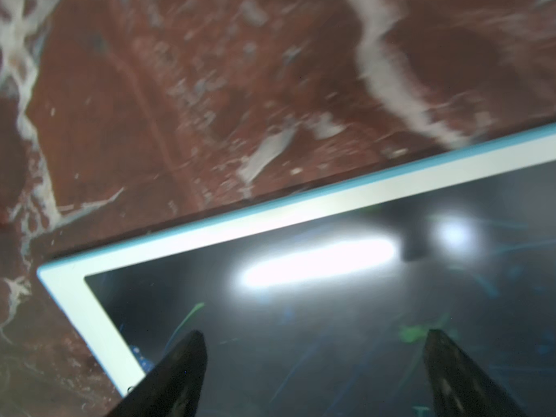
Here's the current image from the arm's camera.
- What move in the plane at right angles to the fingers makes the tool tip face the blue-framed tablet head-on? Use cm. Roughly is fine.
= right 7, up 2
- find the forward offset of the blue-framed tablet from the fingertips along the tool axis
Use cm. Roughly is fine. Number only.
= 3
